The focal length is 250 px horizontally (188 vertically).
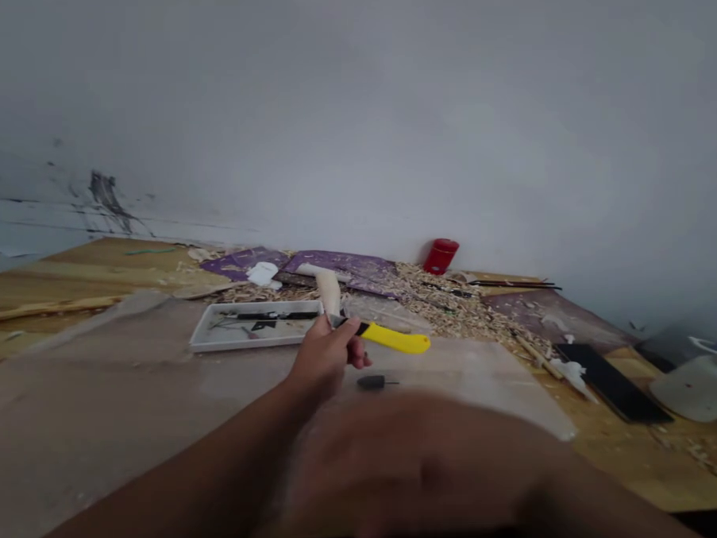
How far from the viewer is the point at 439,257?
645 millimetres

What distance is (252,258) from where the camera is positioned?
0.628 m

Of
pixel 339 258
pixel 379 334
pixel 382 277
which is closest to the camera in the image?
pixel 379 334

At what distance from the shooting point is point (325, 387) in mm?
235

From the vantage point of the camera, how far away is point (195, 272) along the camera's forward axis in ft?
1.867

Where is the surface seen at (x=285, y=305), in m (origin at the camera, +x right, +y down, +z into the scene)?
(-0.130, 0.088, 0.468)

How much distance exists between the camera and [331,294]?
31.0 centimetres

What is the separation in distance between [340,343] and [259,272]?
0.344 meters

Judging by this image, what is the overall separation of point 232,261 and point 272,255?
9.0cm

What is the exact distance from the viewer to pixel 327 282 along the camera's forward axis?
0.312 meters

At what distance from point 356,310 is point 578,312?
57.0cm

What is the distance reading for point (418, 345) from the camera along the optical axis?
356 mm

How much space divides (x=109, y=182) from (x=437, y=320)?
80.6cm

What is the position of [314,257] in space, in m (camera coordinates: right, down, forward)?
(-0.109, -0.041, 0.654)

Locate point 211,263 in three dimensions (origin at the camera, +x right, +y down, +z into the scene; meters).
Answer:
(-0.333, -0.019, 0.605)

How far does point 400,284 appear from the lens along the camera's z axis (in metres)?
0.582

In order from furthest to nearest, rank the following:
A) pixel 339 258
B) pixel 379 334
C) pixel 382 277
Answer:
1. pixel 339 258
2. pixel 382 277
3. pixel 379 334

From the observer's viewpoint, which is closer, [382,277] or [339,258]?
[382,277]

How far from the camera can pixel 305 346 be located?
0.273 meters

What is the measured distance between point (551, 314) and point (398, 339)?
1.521 feet

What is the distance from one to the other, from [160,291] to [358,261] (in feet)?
1.341
